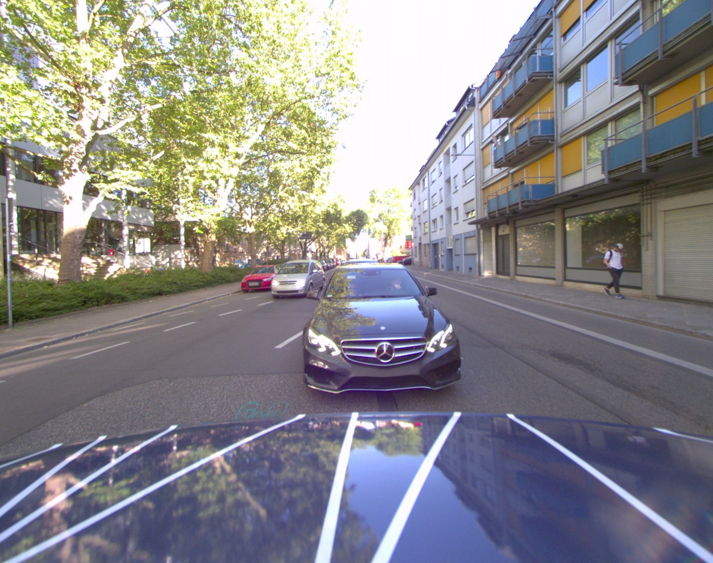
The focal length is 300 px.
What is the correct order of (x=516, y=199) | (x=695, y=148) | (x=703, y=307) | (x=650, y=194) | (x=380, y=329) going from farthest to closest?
(x=516, y=199)
(x=650, y=194)
(x=703, y=307)
(x=695, y=148)
(x=380, y=329)

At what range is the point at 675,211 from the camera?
8.23 metres

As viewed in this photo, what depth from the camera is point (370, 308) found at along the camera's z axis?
431 cm

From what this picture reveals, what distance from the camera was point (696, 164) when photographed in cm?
673

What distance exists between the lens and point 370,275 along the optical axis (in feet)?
16.8

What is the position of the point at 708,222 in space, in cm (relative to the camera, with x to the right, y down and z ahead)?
(881, -150, 751)

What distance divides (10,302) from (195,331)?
15.7 ft

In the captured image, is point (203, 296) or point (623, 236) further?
point (623, 236)

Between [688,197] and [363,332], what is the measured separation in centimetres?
1015

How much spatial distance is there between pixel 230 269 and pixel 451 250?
20.4 metres

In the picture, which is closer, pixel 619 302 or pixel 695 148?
pixel 695 148

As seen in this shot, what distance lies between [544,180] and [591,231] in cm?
546

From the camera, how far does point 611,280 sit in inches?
384

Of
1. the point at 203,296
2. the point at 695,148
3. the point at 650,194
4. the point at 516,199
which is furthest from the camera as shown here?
the point at 203,296

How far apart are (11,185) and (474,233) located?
90.0 ft

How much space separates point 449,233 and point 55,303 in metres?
27.3

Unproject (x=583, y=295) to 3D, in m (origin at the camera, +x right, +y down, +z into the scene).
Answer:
(8.41, 0.49, 11.26)

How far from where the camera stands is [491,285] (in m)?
16.2

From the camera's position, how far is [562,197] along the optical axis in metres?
11.2

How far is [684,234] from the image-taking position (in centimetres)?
808

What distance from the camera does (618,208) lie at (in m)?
10.0

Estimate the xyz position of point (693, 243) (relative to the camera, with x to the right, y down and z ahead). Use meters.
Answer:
(8.81, -1.02, 7.88)

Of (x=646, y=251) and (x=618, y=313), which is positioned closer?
(x=618, y=313)
